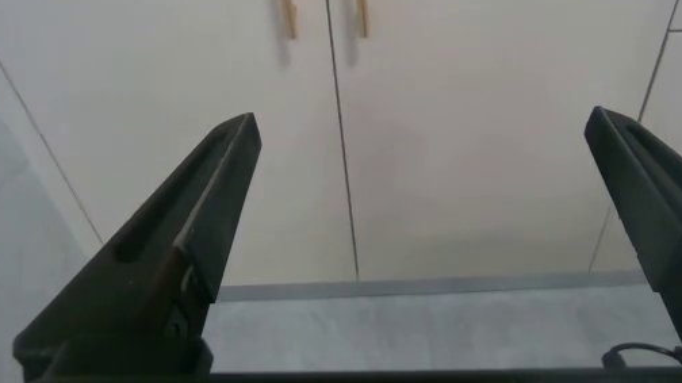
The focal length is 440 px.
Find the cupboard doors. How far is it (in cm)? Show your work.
Pixel: (232, 99)
Edges: (18, 93), (333, 83)
Apparent size = sqrt((333 - 18)^2 + (93 - 83)^2) = 315 px
True size: about 38.7 cm
Depth = focal length * true size / apparent size = 440 * 38.7 / 315 = 54.1 cm
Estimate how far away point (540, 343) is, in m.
0.775
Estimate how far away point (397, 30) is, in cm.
50.6
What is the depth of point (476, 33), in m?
0.512
